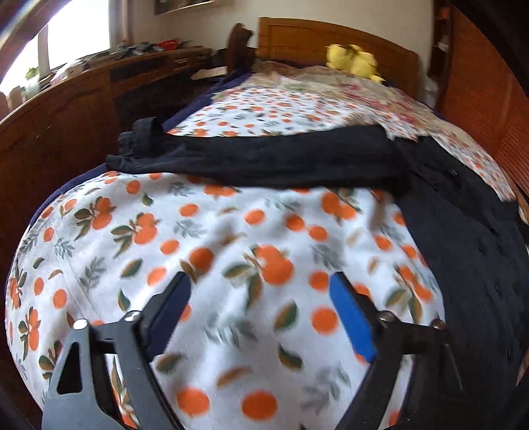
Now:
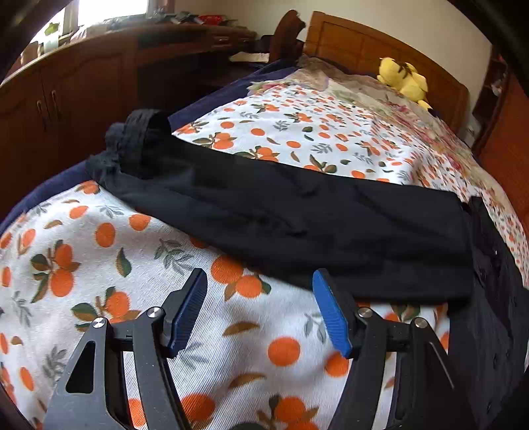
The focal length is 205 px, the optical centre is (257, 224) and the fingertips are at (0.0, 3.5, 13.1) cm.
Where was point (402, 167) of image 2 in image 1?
[338, 123]
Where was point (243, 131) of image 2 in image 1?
[213, 125]
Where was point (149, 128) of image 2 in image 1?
[152, 125]
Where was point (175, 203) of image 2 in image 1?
[176, 163]
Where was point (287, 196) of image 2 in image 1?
[247, 148]
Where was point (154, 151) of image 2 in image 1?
[157, 140]
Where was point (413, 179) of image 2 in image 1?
[347, 127]
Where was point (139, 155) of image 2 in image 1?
[148, 143]
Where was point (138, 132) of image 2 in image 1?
[145, 129]
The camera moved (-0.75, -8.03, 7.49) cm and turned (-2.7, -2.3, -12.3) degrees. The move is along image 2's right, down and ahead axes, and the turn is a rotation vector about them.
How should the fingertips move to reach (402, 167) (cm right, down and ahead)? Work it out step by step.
Same point in image 1: (338, 123)
Lens distortion: too large to triangulate
Estimated depth ≈ 22.6 cm
Right of the camera ≈ 20.2 cm
Down from the camera ≈ -7.9 cm
Offset = (right, down, depth) − fingertips = (20.2, -7.9, 22.6) − (0.0, 3.5, 13.1) = (20.2, -11.4, 9.5) cm
Would closing now pinch that exact spot? no
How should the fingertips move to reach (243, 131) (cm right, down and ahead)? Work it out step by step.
Same point in image 1: (213, 125)
Lens distortion: too large to triangulate
Estimated depth ≈ 23.1 cm
Right of the camera ≈ -1.7 cm
Down from the camera ≈ -11.4 cm
Offset = (right, down, depth) − fingertips = (-1.7, -11.4, 23.1) − (0.0, 3.5, 13.1) = (-1.7, -14.9, 10.0) cm
Would closing now pinch that exact spot? no
